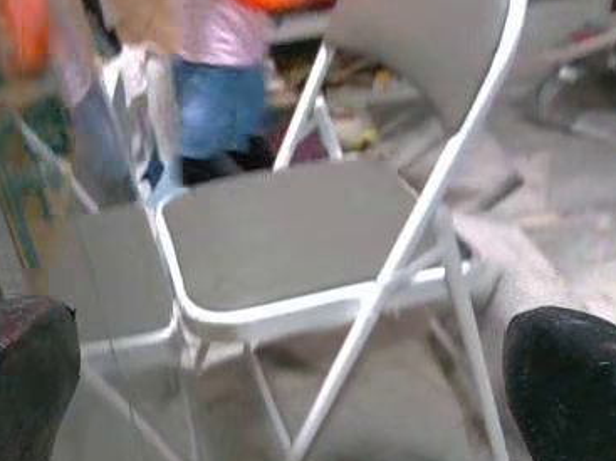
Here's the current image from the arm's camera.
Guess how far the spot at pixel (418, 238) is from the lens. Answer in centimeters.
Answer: ~75.6 centimeters
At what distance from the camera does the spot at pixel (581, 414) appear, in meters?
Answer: ~0.084 meters
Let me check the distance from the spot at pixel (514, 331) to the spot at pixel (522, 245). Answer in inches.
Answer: ~55.6 inches
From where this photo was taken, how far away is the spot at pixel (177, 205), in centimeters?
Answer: ~97.1 centimeters
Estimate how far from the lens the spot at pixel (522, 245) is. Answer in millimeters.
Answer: ~1458 millimeters
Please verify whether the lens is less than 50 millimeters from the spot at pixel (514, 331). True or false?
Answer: false
